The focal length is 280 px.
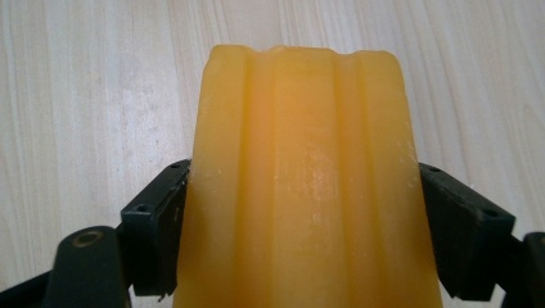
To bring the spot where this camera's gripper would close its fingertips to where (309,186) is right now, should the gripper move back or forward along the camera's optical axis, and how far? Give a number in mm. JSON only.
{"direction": "back", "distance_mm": 35}

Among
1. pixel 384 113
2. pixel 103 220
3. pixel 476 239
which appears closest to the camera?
pixel 476 239

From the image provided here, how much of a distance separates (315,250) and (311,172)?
0.021 meters

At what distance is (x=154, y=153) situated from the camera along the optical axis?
0.180 m

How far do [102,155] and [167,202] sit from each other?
0.138 metres

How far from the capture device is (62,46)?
0.611ft

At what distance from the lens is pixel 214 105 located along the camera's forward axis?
3.30 inches

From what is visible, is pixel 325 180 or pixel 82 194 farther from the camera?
pixel 82 194

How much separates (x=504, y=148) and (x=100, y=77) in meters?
0.276

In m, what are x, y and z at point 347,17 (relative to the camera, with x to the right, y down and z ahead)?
(0.054, -0.097, 0.197)

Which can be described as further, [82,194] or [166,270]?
[82,194]

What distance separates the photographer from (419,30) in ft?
0.647

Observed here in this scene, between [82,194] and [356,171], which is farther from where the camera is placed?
[82,194]

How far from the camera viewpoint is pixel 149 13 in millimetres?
192

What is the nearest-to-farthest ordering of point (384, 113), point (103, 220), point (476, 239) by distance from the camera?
point (476, 239)
point (384, 113)
point (103, 220)

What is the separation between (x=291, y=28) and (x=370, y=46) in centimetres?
5.7

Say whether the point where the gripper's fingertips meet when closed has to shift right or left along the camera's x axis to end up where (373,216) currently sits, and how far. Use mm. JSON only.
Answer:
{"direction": "right", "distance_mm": 19}

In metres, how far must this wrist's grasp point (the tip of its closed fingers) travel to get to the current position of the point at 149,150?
0.111

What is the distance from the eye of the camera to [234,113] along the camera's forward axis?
0.273 feet

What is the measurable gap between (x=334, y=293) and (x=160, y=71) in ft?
0.571

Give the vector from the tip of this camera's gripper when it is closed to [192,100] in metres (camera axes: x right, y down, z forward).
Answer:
(-0.062, -0.042, 0.073)

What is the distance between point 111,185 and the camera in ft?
0.578

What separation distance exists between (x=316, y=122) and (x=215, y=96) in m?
0.032

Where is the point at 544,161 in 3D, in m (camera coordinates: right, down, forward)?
(0.184, 0.005, 0.188)

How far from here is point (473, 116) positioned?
19.0cm

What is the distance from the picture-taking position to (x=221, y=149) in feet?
0.262

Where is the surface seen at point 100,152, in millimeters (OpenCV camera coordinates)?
(-110, -1, 179)
